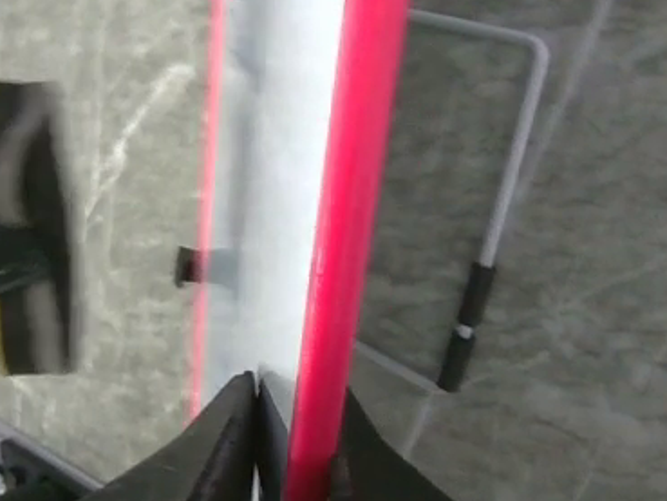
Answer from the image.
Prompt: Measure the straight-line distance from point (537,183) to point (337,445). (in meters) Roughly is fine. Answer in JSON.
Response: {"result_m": 0.20}

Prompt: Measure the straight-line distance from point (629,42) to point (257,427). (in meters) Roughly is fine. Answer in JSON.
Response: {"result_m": 0.19}

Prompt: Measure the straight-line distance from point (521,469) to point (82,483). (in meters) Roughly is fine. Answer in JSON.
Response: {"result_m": 0.41}

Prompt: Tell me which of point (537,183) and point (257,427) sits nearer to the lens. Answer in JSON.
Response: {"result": "point (257,427)"}

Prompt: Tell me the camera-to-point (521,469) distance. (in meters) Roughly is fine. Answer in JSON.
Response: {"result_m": 0.30}

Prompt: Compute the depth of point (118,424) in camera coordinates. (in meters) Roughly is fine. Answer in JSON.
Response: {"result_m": 0.52}

